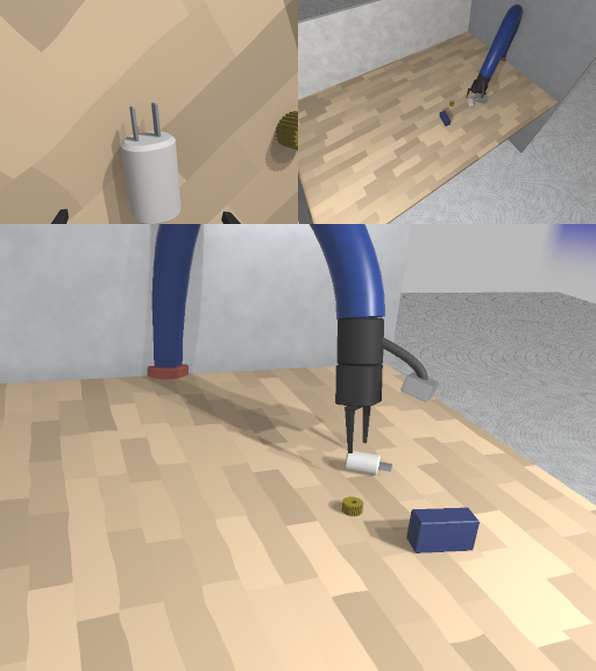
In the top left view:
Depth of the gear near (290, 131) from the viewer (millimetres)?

136

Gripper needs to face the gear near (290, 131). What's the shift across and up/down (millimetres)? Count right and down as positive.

(103, -27)

